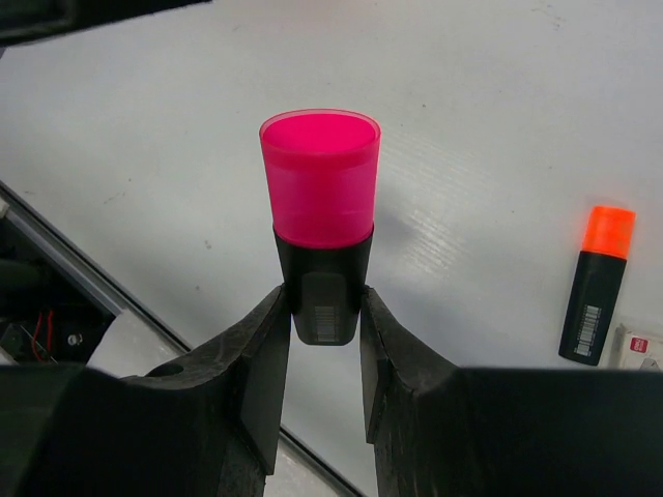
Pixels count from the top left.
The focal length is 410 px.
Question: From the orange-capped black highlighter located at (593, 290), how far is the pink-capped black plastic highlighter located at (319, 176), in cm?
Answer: About 24.2 cm.

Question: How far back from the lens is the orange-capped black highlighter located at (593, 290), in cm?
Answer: 26.3 cm.

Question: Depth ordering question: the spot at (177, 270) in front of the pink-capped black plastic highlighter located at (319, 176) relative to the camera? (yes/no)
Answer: no

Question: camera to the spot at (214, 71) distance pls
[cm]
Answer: Its depth is about 39.5 cm.

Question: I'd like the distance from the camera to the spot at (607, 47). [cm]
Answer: I'd estimate 29.4 cm.

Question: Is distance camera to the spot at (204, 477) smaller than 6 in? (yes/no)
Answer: yes

